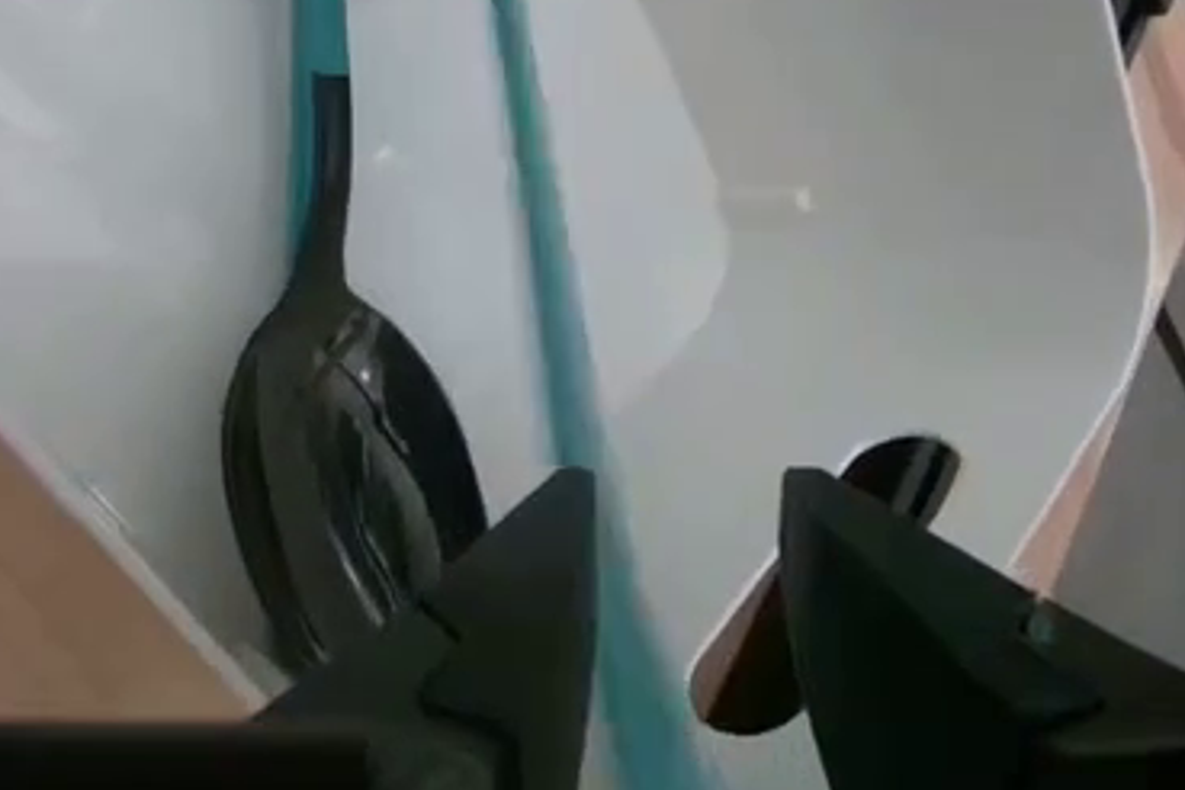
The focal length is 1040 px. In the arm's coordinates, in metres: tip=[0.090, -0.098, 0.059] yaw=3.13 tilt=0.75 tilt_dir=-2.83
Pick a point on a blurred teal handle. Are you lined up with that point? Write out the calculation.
Blurred teal handle: at (582, 441)
Spot straight below the gripper: (441, 424)
Offset right in the picture ≈ 0.042 m
Offset up in the picture ≈ -0.013 m
Picture right, in the arm's axes = (cos(yaw), sin(yaw)) = (cos(3.13), sin(3.13)) = (-1.000, 0.012)
Picture up, in the arm's axes = (-sin(yaw), cos(yaw)) = (-0.012, -1.000)
Move = offset right * picture right + offset up * picture up = 0.042 * (-1.000, 0.012) + (-0.013) * (-0.012, -1.000) = (-0.042, 0.014) m
Goal = tip + move = (0.090, -0.098) + (-0.042, 0.014) = (0.048, -0.084) m
Distance to move = sqrt((-0.042)^2 + 0.014^2) = 0.044 m
Lined up (within 0.02 m)? 0.044 >= 0.02, so no
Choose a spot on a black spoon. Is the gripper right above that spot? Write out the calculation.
Black spoon: at (342, 454)
Spot straight below the gripper: (441, 424)
Offset right in the picture ≈ -0.015 m
Offset up in the picture ≈ -0.002 m
Picture right, in the arm's axes = (cos(yaw), sin(yaw)) = (cos(3.13), sin(3.13)) = (-1.000, 0.012)
Picture up, in the arm's axes = (-sin(yaw), cos(yaw)) = (-0.012, -1.000)
Move = offset right * picture right + offset up * picture up = -0.015 * (-1.000, 0.012) + (-0.002) * (-0.012, -1.000) = (0.015, 0.002) m
Goal = tip + move = (0.090, -0.098) + (0.015, 0.002) = (0.105, -0.096) m
Distance to move = sqrt(0.015^2 + 0.002^2) = 0.015 m
Lined up (within 0.02 m)? 0.015 < 0.02, so yes
